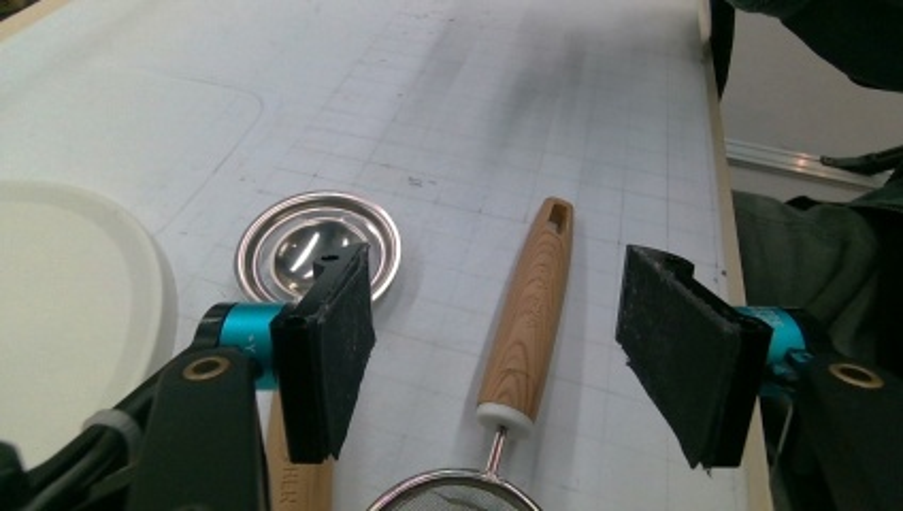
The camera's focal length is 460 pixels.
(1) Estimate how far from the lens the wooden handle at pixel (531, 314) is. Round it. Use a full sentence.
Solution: The camera sees the wooden handle at pixel (531, 314) at a depth of 18 cm.
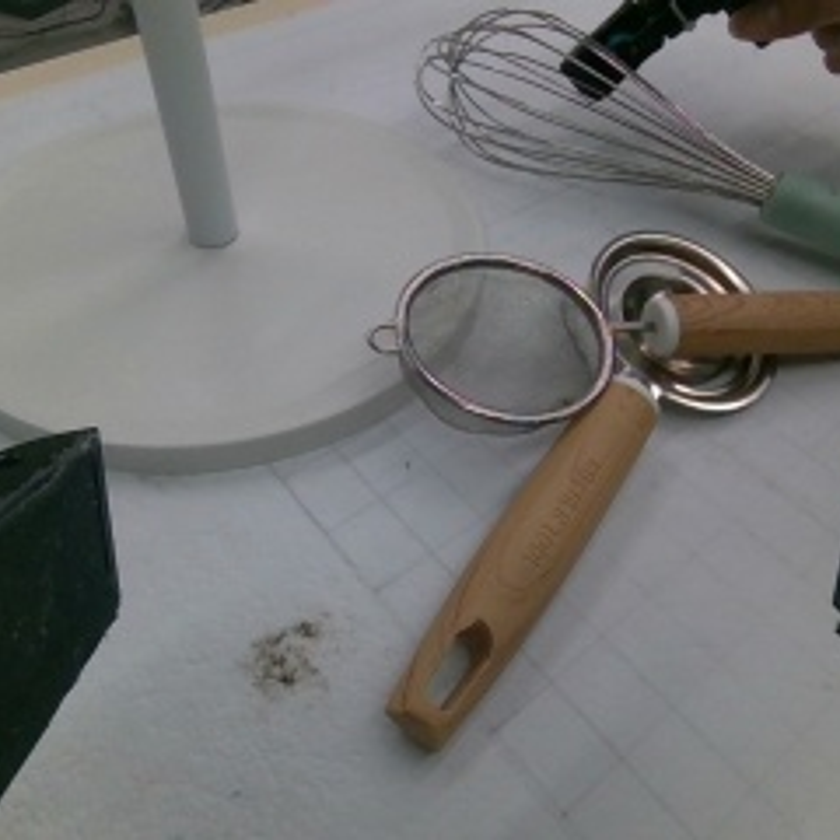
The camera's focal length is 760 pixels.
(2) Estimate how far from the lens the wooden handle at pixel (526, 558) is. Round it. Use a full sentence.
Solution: The camera sees the wooden handle at pixel (526, 558) at a depth of 19 cm.
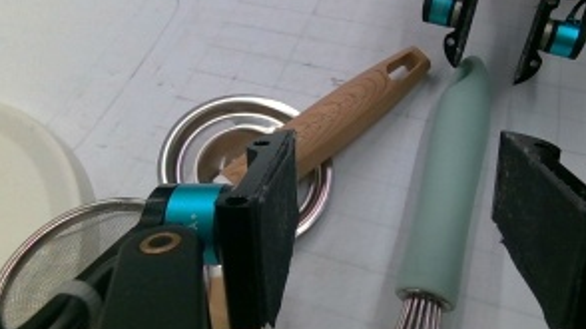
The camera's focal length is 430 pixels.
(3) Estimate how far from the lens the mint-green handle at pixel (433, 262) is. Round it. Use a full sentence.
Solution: The camera sees the mint-green handle at pixel (433, 262) at a depth of 15 cm.
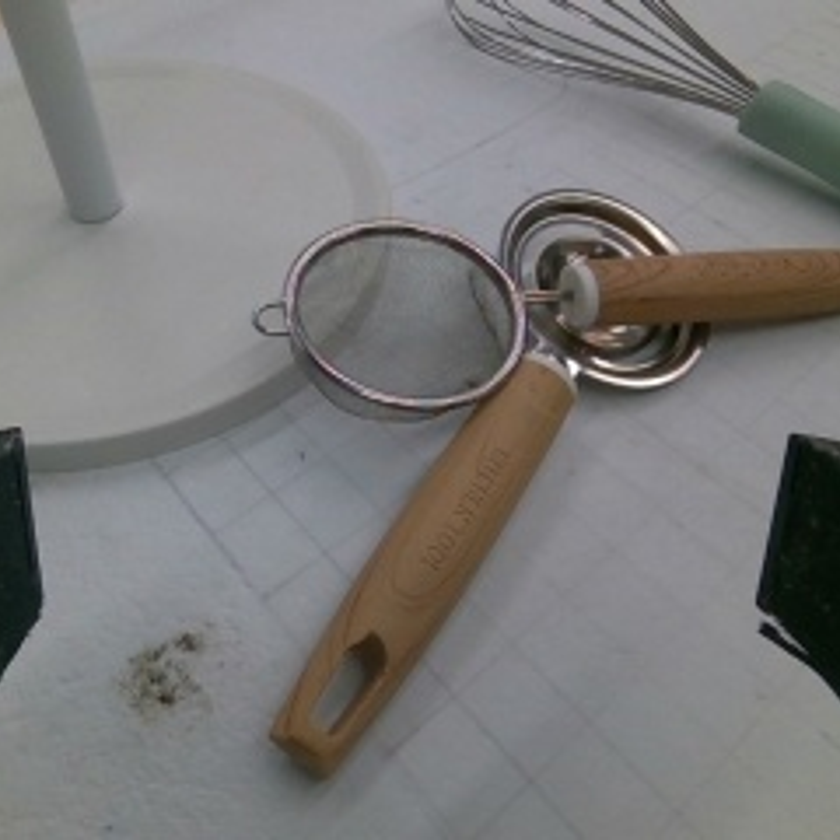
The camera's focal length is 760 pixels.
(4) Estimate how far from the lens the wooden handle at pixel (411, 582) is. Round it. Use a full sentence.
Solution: The camera sees the wooden handle at pixel (411, 582) at a depth of 17 cm.
